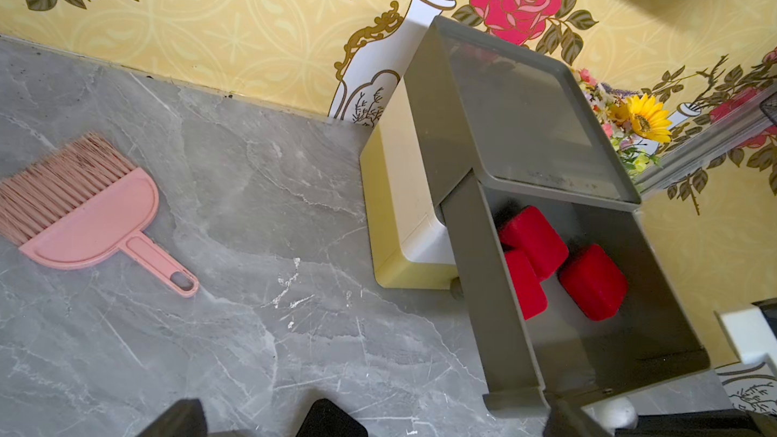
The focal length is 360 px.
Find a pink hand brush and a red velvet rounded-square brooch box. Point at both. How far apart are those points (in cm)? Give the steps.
Pink hand brush: at (72, 209), depth ~ 34.3 cm
Red velvet rounded-square brooch box: at (594, 281), depth ~ 33.4 cm
Offset across the image ~ 49.3 cm
Depth offset = 34.3 - 33.4 = 0.9 cm
Total distance = sqrt(offset across the image**2 + depth offset**2) = sqrt(49.3**2 + 0.9**2) = 49.3 cm
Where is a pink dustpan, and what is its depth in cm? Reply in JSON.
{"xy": [101, 230], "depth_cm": 34.5}
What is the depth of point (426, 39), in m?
0.391
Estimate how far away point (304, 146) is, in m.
0.504
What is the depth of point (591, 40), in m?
0.524
